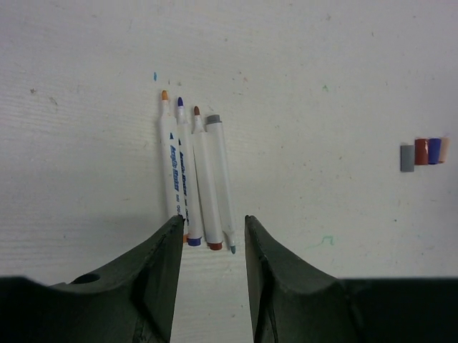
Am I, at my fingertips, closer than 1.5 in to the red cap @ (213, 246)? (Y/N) N
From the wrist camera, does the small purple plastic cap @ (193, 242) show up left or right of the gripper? left
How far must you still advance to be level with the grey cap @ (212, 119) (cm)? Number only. 9.4
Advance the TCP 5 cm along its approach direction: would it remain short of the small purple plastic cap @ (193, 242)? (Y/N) N
